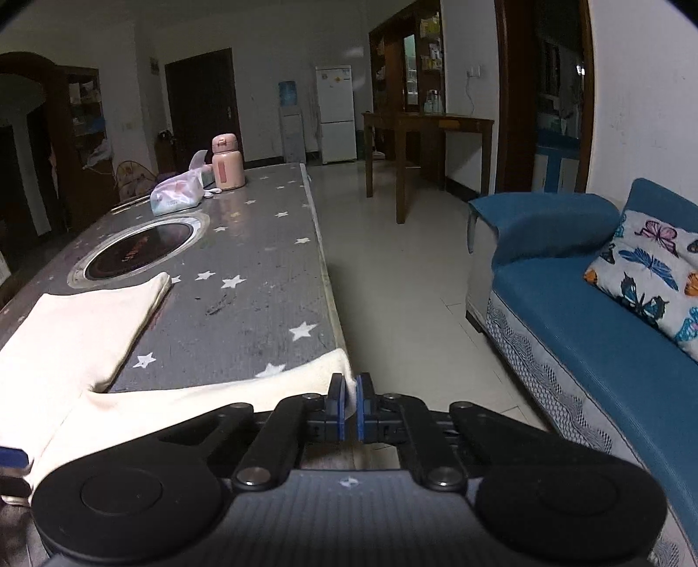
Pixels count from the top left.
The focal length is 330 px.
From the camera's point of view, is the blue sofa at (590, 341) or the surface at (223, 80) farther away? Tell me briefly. The more distant is the surface at (223, 80).
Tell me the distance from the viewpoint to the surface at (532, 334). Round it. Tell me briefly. It's roughly 0.80 m from the lens.
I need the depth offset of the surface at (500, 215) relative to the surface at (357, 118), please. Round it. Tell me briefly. Estimated -3.30 m.
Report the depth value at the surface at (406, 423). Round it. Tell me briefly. Looks like 0.08 m.
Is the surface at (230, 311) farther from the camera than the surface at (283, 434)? Yes
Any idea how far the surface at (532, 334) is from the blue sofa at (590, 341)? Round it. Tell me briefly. Estimated: 0.18 m.
